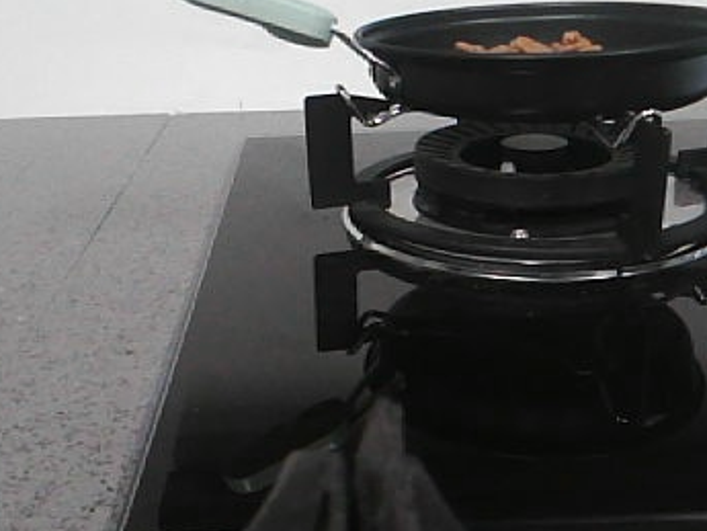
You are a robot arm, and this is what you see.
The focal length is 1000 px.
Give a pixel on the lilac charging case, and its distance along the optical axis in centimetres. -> I don't see any lilac charging case in this image.
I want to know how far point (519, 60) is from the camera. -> 36.2 centimeters
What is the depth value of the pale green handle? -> 38.3 centimeters
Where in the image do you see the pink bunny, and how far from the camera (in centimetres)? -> I can't spot any pink bunny.
